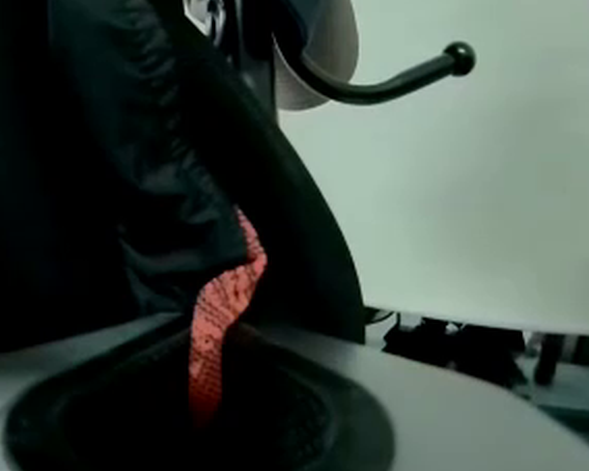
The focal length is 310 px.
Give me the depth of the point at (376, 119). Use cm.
48.4 centimetres
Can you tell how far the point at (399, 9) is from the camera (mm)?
416 millimetres
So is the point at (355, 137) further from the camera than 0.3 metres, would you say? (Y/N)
Y
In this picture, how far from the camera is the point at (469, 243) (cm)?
45.0 centimetres
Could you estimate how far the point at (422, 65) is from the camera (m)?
0.166 metres
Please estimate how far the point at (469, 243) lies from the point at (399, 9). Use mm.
363 millimetres
